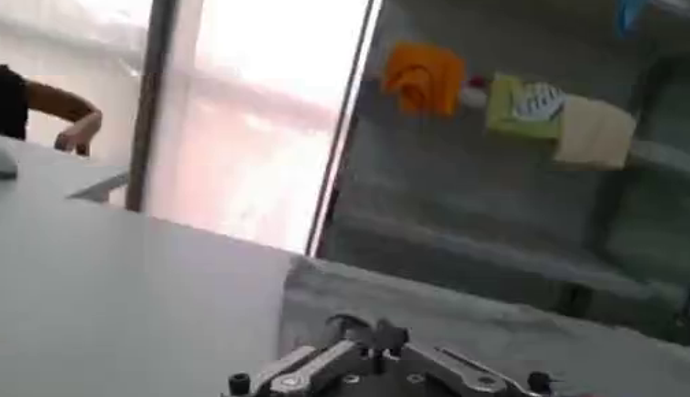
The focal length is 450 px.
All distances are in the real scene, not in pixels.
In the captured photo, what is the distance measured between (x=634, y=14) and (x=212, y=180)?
4.593 feet

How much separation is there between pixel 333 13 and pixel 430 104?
698mm

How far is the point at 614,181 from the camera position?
1497mm

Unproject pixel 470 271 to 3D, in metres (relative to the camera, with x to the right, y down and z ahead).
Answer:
(0.432, 0.254, 1.546)

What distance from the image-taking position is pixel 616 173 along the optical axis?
1495 millimetres

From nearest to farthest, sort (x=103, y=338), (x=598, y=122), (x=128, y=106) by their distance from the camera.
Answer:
(x=103, y=338) < (x=598, y=122) < (x=128, y=106)

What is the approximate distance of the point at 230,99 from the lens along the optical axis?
166.7 cm

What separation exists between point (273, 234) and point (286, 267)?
4.015ft

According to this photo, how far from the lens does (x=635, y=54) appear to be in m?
1.471

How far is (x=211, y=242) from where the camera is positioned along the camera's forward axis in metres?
0.558

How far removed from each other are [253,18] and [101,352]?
4.903 feet

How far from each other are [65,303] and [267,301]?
17.7 centimetres

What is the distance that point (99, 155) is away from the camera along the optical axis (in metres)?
1.726

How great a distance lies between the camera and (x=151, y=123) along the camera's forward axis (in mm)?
1689

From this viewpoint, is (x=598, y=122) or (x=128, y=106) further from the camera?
(x=128, y=106)

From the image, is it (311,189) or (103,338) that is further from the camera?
(311,189)

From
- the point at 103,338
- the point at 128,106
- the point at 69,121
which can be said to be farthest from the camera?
the point at 128,106

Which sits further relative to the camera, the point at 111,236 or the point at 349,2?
the point at 349,2

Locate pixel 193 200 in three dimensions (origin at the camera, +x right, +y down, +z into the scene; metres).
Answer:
(-0.583, 0.010, 1.746)

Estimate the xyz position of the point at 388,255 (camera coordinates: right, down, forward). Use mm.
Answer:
(146, 194, 1526)

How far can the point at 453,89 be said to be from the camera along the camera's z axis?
1.077m

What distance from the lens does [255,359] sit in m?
0.356

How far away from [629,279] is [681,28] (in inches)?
26.82
